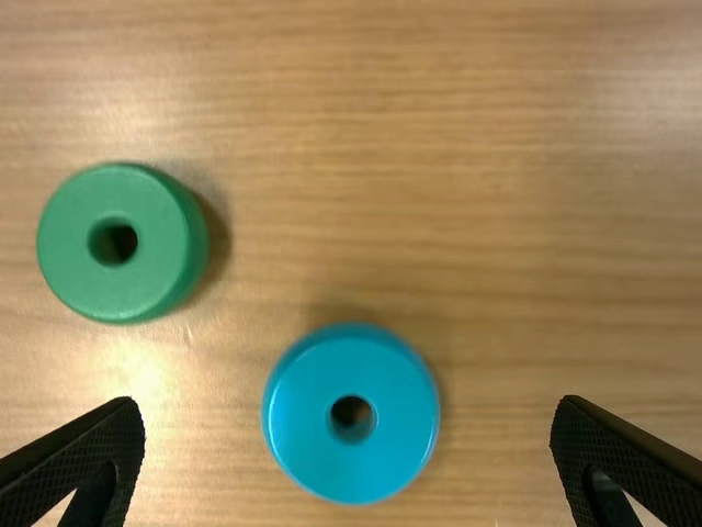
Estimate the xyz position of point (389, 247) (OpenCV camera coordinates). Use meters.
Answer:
(0.018, -0.007, 0.165)

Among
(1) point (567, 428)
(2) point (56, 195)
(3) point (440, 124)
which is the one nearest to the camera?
(1) point (567, 428)

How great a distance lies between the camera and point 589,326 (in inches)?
6.45

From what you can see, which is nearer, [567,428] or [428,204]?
[567,428]

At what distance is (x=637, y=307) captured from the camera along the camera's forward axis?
0.538ft

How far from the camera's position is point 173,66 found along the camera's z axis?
0.166 metres

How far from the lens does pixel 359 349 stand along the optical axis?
0.473 feet

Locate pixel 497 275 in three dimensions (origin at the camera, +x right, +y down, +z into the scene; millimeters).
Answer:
(59, 4, 164)

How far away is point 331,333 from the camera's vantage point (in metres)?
0.148

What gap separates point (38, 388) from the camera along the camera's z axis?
0.164 metres

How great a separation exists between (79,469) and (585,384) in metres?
0.166

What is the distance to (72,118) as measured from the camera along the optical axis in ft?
0.545

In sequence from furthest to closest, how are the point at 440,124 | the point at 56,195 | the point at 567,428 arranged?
1. the point at 440,124
2. the point at 56,195
3. the point at 567,428

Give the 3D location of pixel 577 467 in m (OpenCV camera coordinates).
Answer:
(0.047, 0.040, 0.084)

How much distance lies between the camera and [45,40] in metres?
0.167

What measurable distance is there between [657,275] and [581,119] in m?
0.068

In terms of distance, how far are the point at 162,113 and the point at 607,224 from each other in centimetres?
17.9

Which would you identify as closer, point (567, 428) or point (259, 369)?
point (567, 428)

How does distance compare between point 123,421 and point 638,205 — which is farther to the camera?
point 638,205

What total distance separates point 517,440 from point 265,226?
5.02 inches

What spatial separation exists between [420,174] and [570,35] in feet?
0.267

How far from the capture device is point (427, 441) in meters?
0.143

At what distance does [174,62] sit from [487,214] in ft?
0.447
